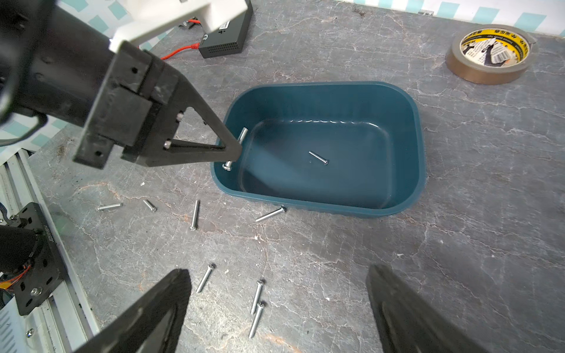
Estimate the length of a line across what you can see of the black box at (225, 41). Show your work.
Real size: about 14.0 cm
Opposite edges: (205, 58), (250, 20)
Size in the image = sqrt((250 - 205)^2 + (58 - 20)^2) = 59 px
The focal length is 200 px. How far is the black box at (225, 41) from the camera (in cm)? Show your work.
Distance from the camera = focal length * real size / size in the image = 200 * 14.0 / 59 = 47.5 cm
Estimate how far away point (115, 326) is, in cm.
6.1
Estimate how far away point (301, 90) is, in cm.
29.5
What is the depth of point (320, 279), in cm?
23.6
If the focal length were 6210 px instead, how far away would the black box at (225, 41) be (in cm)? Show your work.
Distance from the camera = focal length * real size / size in the image = 6210 * 14.0 / 59 = 1473.6 cm
